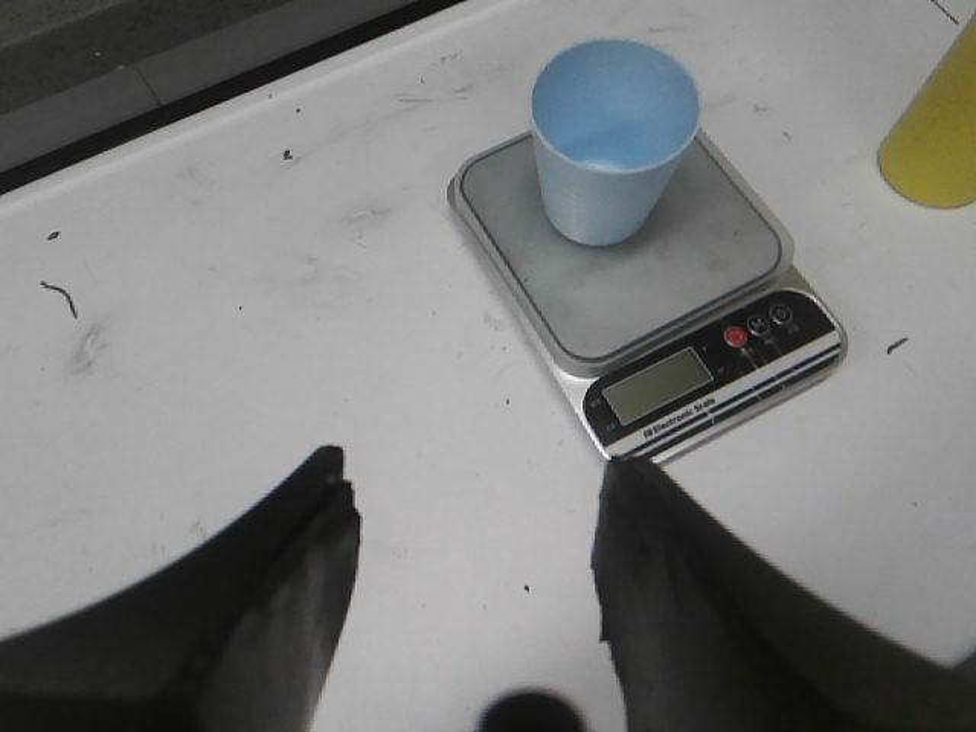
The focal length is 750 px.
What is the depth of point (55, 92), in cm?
43.1
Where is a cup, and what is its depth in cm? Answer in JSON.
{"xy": [615, 102], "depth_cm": 36.6}
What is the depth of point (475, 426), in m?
0.40
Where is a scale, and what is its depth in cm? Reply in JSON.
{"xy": [682, 328], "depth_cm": 38.7}
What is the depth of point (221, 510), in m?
0.38
